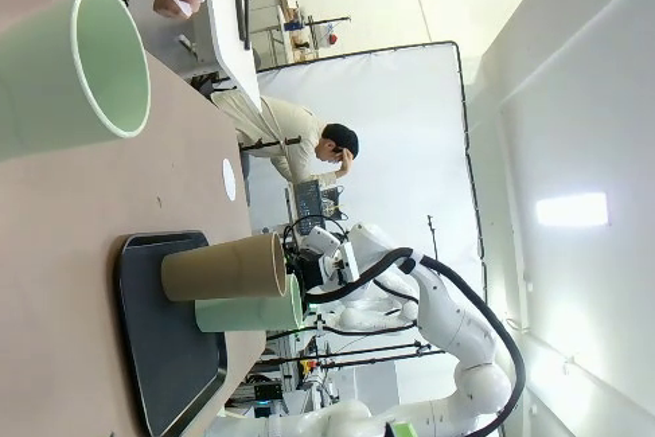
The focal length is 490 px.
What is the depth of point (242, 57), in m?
1.566
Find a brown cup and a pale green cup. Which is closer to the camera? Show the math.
Brown cup: pixel (248, 266), depth ~ 60.2 cm
Pale green cup: pixel (59, 82), depth ~ 19.8 cm
Depths: 19.8 < 60.2
Answer: pale green cup
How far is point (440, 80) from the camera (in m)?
3.333
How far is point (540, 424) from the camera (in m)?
3.431
